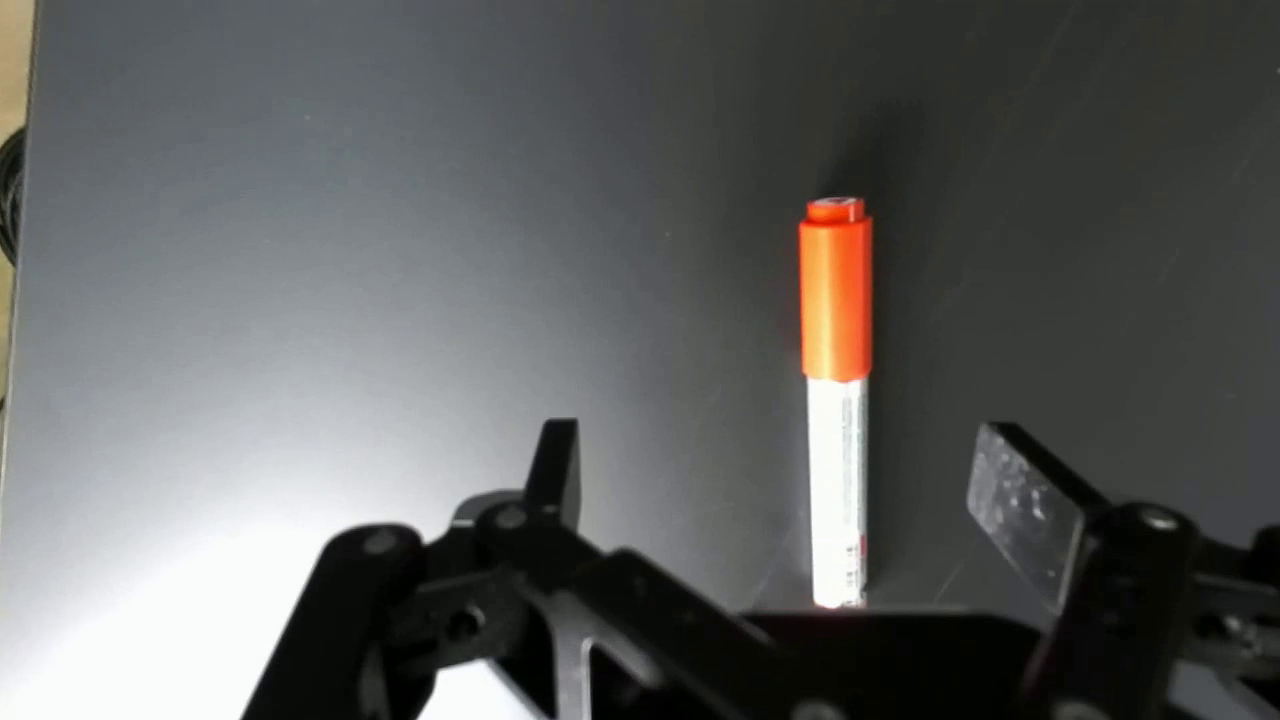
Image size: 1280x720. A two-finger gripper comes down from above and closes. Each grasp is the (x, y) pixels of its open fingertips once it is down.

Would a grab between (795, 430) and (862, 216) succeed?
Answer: No

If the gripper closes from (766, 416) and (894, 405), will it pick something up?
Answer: Yes

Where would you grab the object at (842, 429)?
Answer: [[767, 420], [895, 405]]

